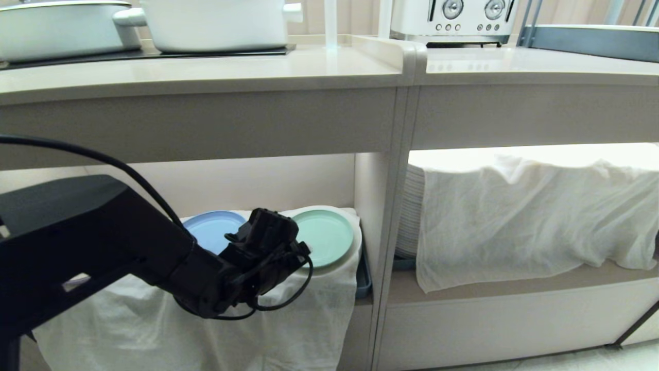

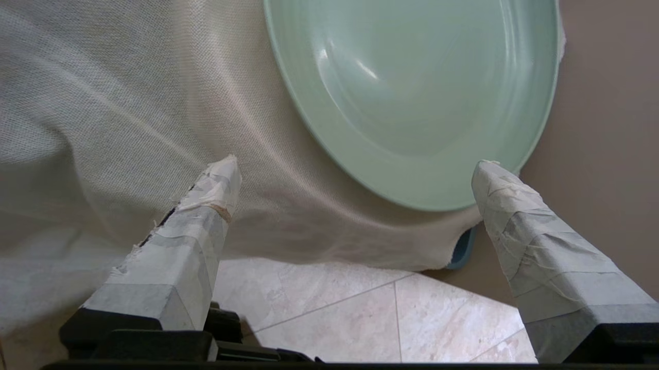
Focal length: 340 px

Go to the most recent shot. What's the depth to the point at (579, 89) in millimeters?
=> 231
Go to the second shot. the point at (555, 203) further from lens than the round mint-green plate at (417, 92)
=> Yep.
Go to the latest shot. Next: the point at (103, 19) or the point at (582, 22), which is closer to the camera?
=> point at (103, 19)
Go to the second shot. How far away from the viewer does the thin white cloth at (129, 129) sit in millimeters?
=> 137
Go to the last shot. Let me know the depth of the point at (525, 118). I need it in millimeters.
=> 222
